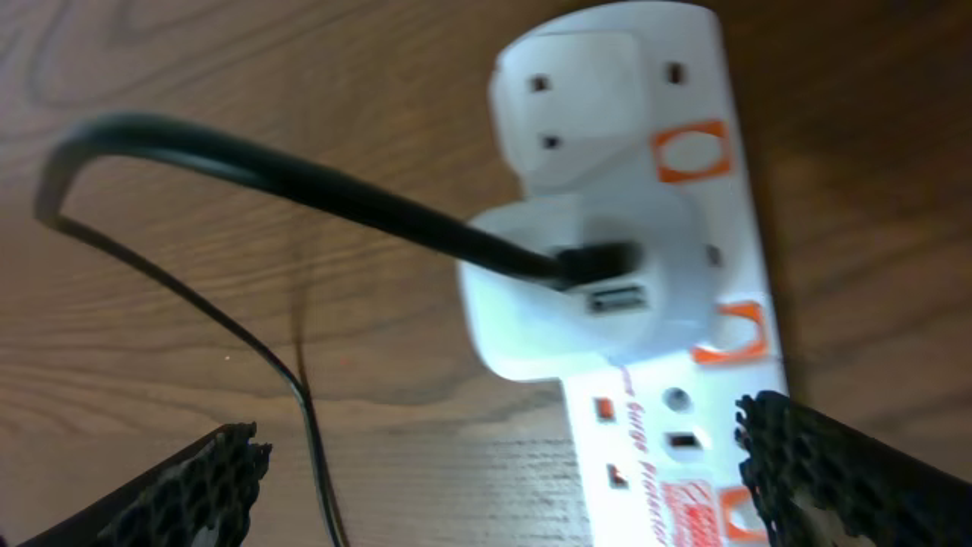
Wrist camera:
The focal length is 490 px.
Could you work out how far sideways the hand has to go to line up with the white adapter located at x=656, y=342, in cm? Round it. Should be 4 cm to the right.
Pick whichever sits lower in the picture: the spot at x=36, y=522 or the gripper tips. The spot at x=36, y=522 is lower in the picture.
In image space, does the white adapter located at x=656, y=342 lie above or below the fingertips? The white adapter located at x=656, y=342 appears above the fingertips in the photo.
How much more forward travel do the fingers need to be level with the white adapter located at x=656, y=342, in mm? 33 mm in the pointing direction.
